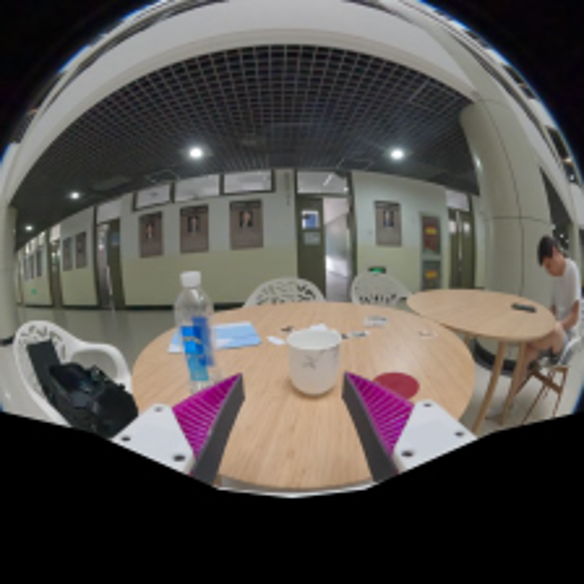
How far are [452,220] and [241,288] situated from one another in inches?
224.30

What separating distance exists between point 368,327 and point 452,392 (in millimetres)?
421

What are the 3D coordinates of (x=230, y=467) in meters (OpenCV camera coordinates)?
(-0.076, 0.218, 0.209)

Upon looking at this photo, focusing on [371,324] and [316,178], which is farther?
[316,178]

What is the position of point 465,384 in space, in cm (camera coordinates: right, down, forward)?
(34.4, 18.6, 32.3)

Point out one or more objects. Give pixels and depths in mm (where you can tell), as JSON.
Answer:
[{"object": "light blue cloth", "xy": [238, 335], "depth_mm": 691}, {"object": "black bag", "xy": [87, 394]}, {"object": "clear water bottle", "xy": [194, 329]}, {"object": "round wooden table", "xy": [275, 434], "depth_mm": 280}, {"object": "white cup", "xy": [314, 361], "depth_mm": 349}, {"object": "person", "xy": [559, 282]}]

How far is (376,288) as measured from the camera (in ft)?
6.860

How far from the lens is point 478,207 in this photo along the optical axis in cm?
463.1

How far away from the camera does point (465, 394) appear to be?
292 millimetres

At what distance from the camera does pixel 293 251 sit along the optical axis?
451.9 centimetres

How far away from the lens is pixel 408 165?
3.680 metres

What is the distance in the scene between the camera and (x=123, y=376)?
2.615ft

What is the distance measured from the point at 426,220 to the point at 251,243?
4243 millimetres

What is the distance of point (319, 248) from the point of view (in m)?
4.720

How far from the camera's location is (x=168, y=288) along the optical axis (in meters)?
4.311

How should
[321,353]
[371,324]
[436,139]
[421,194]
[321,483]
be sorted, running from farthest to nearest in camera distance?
1. [421,194]
2. [436,139]
3. [371,324]
4. [321,353]
5. [321,483]

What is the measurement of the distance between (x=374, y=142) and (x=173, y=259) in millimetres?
4319

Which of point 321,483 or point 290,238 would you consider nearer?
point 321,483
